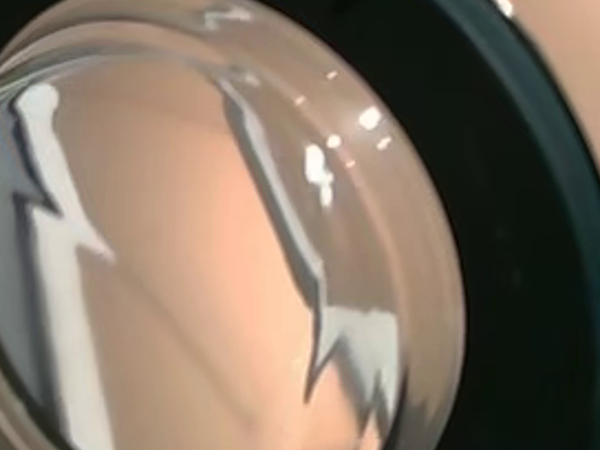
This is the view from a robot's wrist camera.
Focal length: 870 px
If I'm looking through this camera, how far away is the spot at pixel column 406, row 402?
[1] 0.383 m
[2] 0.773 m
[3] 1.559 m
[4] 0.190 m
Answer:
[1]
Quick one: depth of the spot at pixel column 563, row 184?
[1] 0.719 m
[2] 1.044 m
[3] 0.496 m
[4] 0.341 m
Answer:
[4]
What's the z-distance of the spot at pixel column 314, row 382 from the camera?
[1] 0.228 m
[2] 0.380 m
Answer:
[2]
